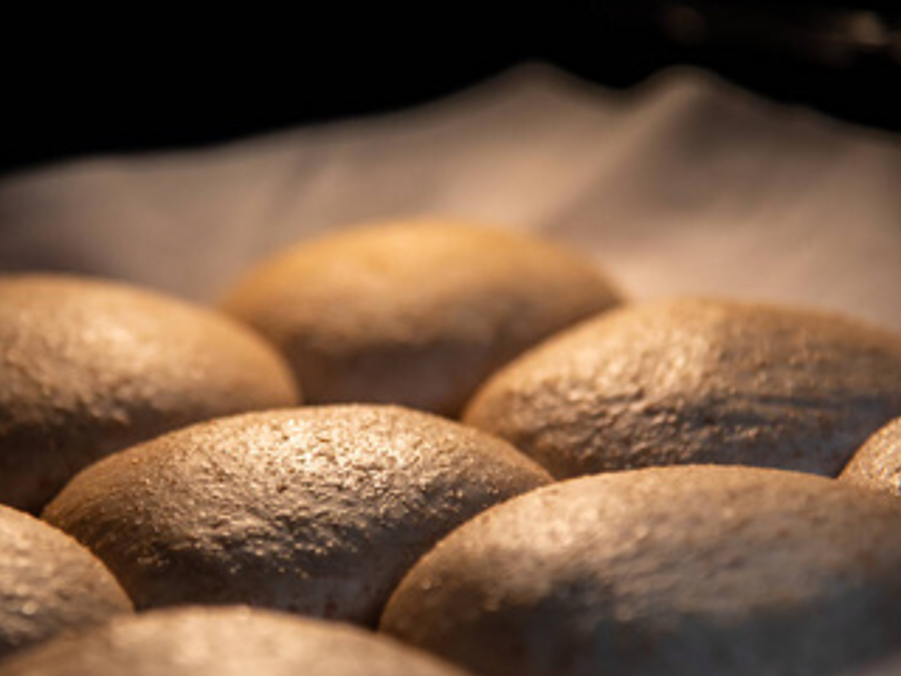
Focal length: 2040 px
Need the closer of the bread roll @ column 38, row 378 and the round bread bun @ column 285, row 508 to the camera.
Pretty sure it's the round bread bun.
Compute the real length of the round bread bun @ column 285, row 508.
Around 9 cm, longest side.
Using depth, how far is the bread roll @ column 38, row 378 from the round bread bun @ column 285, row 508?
Estimated: 8 cm.
